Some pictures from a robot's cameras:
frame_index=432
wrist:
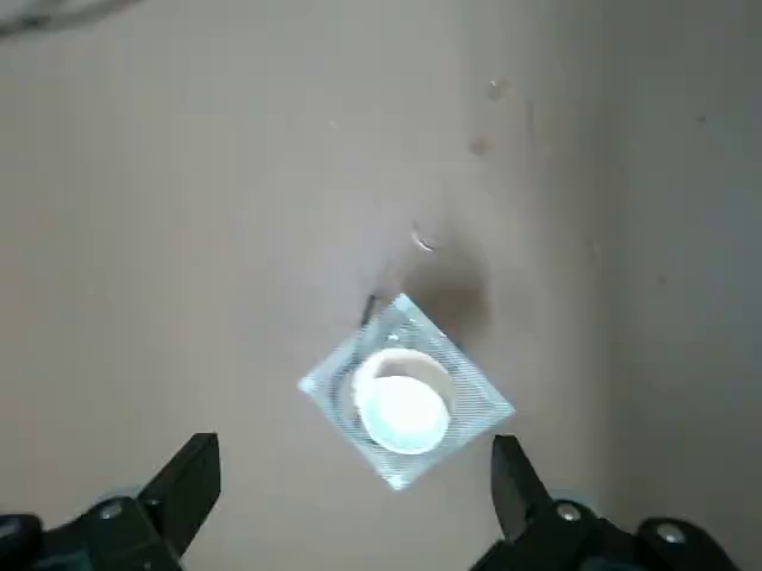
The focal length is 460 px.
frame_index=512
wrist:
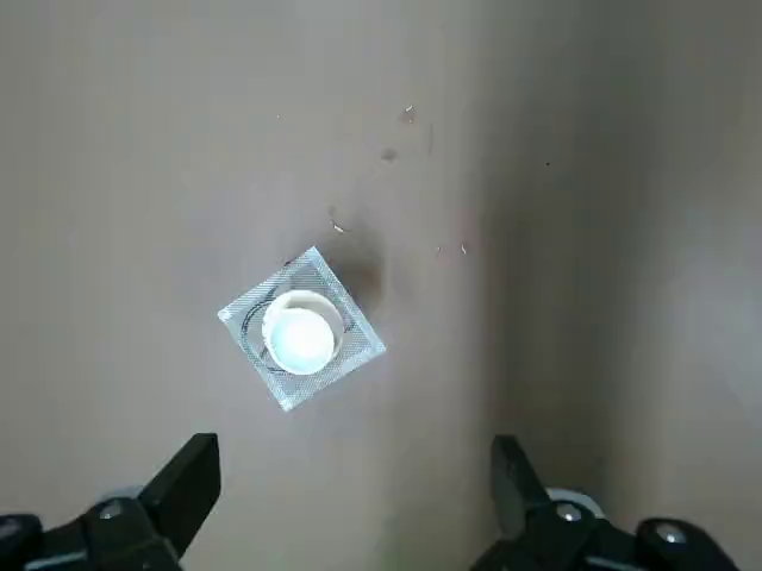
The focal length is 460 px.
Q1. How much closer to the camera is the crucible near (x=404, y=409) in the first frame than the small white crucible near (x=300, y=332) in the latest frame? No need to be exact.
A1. 10 cm

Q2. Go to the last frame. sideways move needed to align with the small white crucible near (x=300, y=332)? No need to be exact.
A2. left by 8 cm

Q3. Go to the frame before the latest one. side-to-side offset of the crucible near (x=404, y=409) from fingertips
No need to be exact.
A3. right by 2 cm

